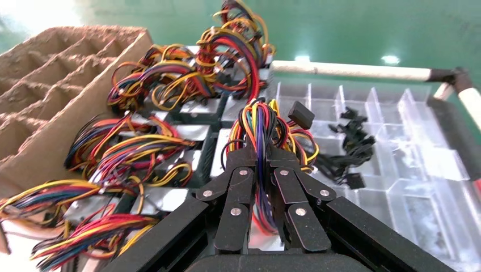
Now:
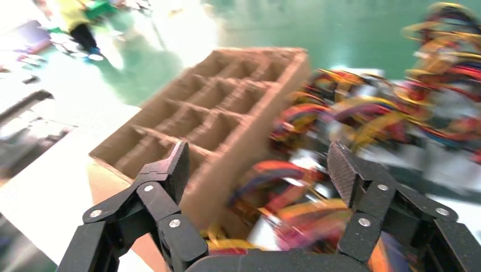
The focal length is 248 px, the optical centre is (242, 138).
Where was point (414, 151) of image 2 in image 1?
[215, 102]
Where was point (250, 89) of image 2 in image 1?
[92, 65]
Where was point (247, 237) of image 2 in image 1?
hidden
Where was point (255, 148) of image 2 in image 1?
[95, 114]
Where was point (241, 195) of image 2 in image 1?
[76, 153]
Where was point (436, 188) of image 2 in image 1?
[223, 124]
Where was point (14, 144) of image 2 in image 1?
out of view
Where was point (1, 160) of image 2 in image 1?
out of view
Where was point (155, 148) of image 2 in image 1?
out of view
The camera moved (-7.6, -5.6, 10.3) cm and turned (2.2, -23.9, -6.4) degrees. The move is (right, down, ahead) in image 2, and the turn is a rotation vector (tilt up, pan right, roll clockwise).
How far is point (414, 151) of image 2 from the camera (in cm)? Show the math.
Same point in image 1: (215, 102)
Lens distortion: small
Corrected for the turn = (215, 102) rotated by (-2.2, 23.9, 6.4) degrees = (325, 113)
Parallax in x = 325 - 414 = -89 px
Pixels from centre = 325 - 242 = 83 px
Depth = (focal length × move right - pixels from centre × move ahead) / parallax = (248 × (-7.6) - 83 × 10.3) / (-89) = (-1884.8 - 854.9) / (-89) = -2739.7 / (-89) = 30.8 cm
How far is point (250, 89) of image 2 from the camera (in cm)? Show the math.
Same point in image 1: (92, 65)
Lens distortion: small
Corrected for the turn = (92, 65) rotated by (-2.2, 23.9, 6.4) degrees = (218, 76)
Parallax in x = 218 - 250 = -32 px
Pixels from centre = 218 - 242 = -24 px
Depth = (focal length × move right - pixels from centre × move ahead) / parallax = (248 × (-7.6) - (-24) × 10.3) / (-32) = (-1884.8 - (-247.2)) / (-32) = -1637.6 / (-32) = 51.2 cm
